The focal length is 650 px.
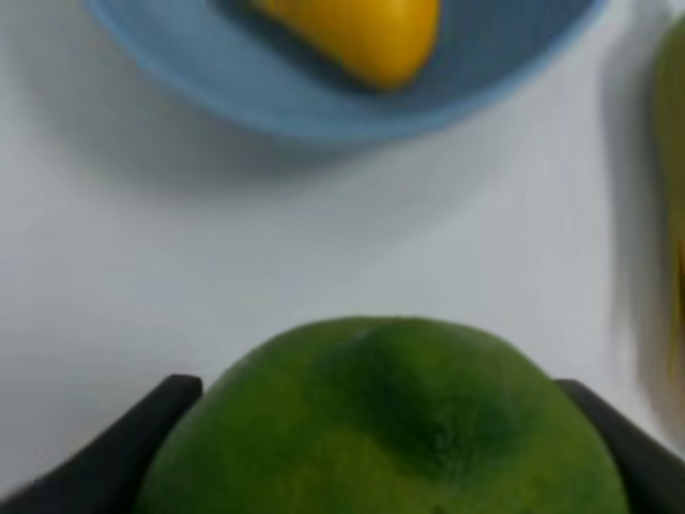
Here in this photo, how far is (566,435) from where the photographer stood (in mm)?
76

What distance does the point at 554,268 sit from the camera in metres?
0.286

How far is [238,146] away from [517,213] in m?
0.126

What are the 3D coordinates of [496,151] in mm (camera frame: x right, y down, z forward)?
(66, -49, 290)

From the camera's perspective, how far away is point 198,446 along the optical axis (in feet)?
0.247

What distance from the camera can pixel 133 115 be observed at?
27.4cm

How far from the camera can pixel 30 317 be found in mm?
267

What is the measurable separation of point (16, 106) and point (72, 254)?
6.5 centimetres

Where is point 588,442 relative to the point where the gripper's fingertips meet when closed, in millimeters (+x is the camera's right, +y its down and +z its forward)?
(26, -8, -42)

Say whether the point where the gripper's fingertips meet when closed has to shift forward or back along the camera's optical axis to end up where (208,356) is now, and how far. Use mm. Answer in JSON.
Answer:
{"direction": "forward", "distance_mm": 148}

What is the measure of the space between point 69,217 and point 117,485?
0.687 ft

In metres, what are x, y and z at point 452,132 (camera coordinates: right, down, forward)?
(0.047, -0.058, 0.292)

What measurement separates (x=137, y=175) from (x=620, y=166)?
0.211m

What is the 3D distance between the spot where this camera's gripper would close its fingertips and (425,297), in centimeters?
16.1

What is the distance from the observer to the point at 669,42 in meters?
0.297

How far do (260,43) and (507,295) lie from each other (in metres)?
0.155

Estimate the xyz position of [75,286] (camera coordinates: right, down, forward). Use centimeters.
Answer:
(-11.2, 1.0, 26.9)

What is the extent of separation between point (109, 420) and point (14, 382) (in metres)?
0.041

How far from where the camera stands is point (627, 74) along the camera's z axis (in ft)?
0.977

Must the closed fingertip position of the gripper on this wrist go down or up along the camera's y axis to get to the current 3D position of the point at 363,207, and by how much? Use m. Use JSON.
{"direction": "up", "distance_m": 0.054}

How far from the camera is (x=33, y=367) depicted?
0.265 metres

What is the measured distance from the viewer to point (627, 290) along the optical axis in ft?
0.939
